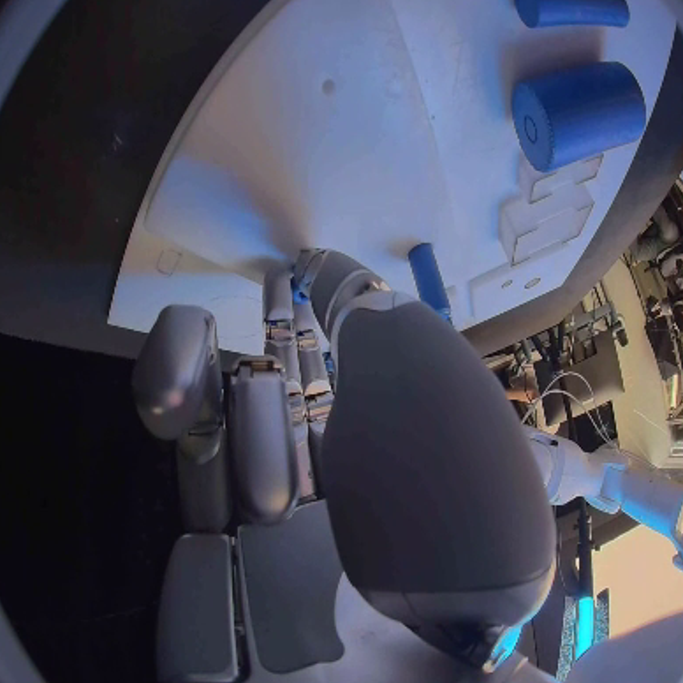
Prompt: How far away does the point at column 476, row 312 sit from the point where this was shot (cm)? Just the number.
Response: 28.0

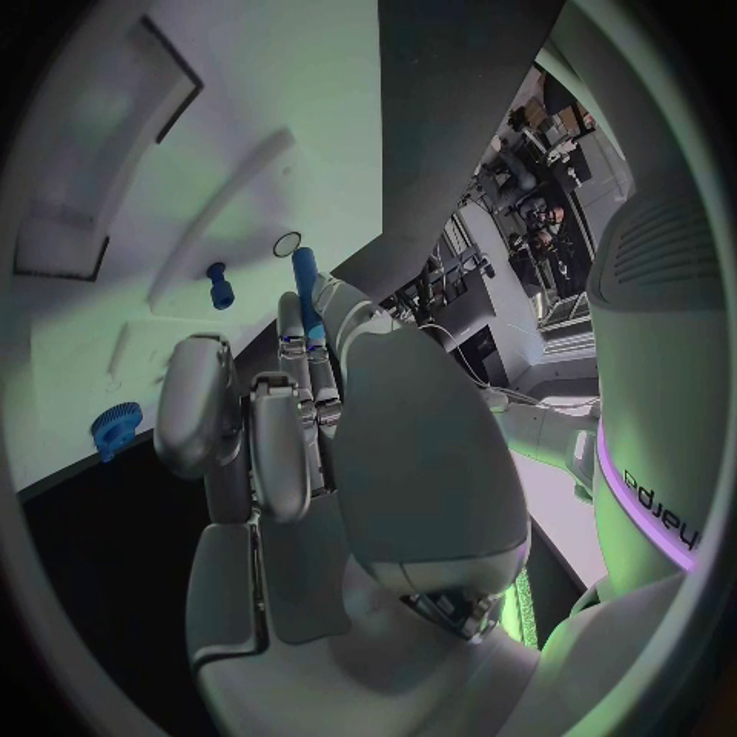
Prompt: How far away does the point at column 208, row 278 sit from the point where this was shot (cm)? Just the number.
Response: 10.2

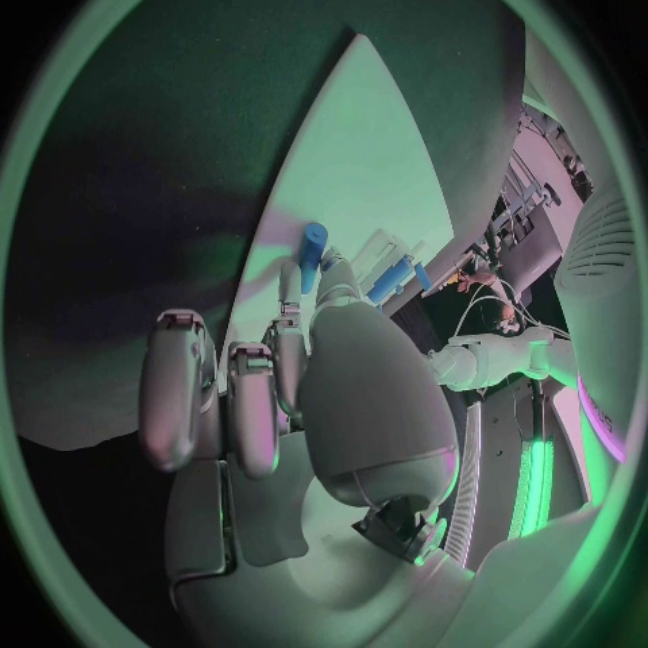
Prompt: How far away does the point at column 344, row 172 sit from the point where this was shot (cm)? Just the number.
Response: 8.6

